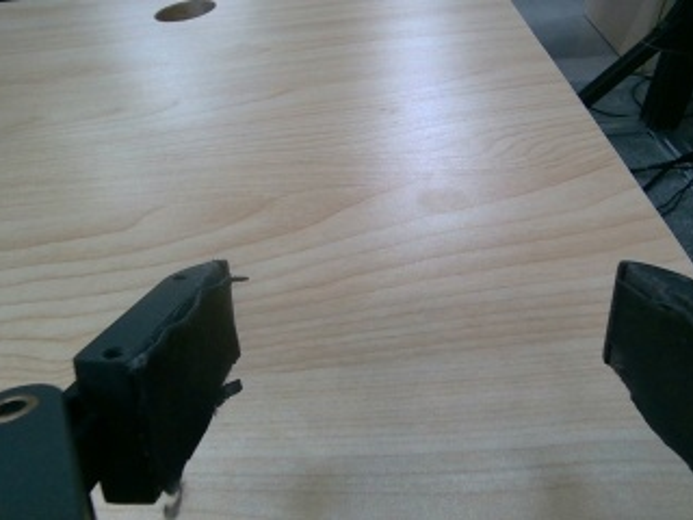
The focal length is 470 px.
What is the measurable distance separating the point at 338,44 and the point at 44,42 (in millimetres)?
238

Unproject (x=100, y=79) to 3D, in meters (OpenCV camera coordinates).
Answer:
(-0.157, -0.116, 0.314)

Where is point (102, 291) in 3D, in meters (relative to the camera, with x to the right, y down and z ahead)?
(-0.087, 0.011, 0.176)

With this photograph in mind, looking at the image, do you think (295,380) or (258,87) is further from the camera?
(258,87)

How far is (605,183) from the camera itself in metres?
0.180

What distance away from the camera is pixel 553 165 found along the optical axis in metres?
0.191

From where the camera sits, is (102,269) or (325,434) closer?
(325,434)

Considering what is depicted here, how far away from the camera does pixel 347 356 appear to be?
0.467 ft

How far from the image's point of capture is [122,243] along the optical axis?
19.3cm

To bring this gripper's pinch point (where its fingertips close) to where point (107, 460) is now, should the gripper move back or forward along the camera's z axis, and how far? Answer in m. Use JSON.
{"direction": "back", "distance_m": 0.042}

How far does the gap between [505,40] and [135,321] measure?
0.927ft

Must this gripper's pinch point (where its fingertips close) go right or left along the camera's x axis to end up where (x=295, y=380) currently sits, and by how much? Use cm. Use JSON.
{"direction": "left", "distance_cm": 3.2}

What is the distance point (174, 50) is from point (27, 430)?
329 millimetres

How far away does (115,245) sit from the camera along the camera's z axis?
0.634 feet

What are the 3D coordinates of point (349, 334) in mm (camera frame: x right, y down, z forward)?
(1, 23, 148)

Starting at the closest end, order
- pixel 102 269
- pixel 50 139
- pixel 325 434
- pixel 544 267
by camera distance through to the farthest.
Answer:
1. pixel 325 434
2. pixel 544 267
3. pixel 102 269
4. pixel 50 139

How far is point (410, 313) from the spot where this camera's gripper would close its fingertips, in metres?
0.040

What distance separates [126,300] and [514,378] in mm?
133

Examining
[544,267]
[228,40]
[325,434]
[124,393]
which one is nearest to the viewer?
[124,393]

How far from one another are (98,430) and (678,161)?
1374mm

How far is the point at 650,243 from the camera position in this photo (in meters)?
0.155

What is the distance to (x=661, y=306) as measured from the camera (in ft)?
0.235

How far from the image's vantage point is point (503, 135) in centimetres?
21.1

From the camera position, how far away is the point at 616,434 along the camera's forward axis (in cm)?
11.4

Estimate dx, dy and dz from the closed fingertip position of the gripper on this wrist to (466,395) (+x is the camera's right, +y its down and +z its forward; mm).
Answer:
(16, 31, 17)

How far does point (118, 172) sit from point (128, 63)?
0.135m

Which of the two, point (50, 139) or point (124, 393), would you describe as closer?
point (124, 393)
